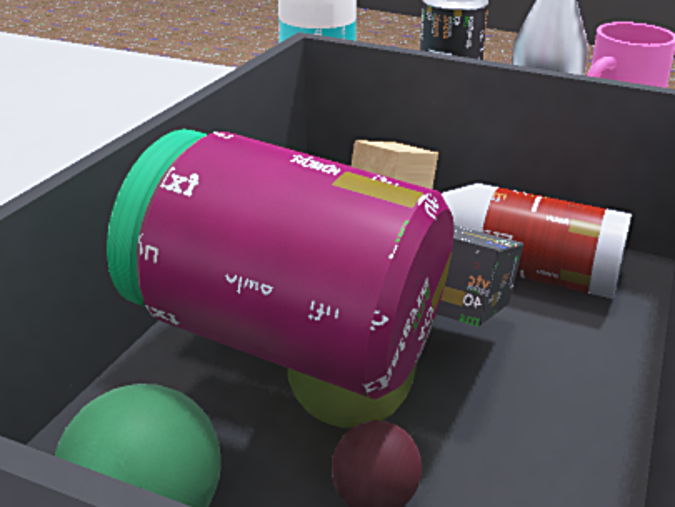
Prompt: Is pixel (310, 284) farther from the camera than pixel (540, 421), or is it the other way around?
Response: Pixel (540, 421) is farther.

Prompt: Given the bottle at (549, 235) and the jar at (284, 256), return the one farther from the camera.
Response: The bottle is more distant.

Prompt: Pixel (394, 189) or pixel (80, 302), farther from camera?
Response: It's pixel (80, 302).

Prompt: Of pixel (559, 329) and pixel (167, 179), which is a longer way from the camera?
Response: Pixel (559, 329).

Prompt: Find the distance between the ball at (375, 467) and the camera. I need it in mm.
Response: 337 millimeters.

